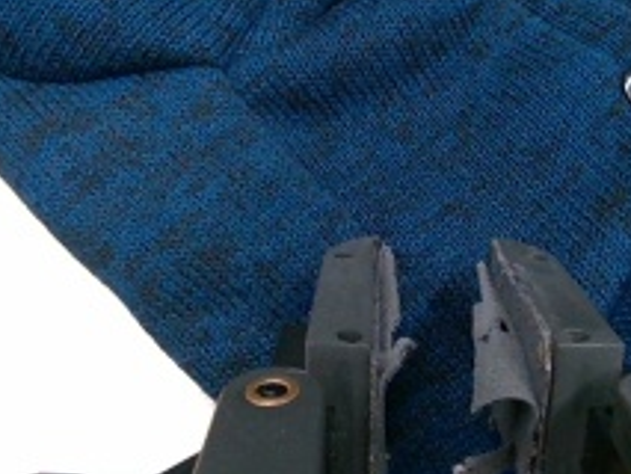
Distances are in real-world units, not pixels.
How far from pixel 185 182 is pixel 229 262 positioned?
0.015m

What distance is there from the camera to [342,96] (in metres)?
0.111

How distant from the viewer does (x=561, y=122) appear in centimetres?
10.2

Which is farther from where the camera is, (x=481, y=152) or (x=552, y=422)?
(x=481, y=152)

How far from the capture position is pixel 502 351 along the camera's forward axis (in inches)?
3.19

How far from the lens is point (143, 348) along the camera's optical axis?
0.118 m

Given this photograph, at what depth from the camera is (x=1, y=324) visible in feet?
0.400

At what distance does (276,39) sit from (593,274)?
0.066 metres

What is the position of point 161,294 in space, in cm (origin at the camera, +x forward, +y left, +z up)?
(9.8, 2.2, -0.9)

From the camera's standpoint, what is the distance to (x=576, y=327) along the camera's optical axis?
0.070 metres

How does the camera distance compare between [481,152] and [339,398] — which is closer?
[339,398]

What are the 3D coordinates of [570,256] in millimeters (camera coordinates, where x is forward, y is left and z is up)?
(93, -38, -3)

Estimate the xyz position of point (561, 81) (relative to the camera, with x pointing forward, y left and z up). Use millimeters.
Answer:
(106, -42, 26)

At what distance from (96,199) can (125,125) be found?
0.044 ft

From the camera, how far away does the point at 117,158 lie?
0.106 metres

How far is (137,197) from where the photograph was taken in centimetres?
10.3

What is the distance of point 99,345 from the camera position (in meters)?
0.119

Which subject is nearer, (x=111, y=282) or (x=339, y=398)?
(x=339, y=398)

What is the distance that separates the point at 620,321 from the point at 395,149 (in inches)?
1.75

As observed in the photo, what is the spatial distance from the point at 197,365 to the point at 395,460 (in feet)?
0.103

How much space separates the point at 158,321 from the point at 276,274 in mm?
19
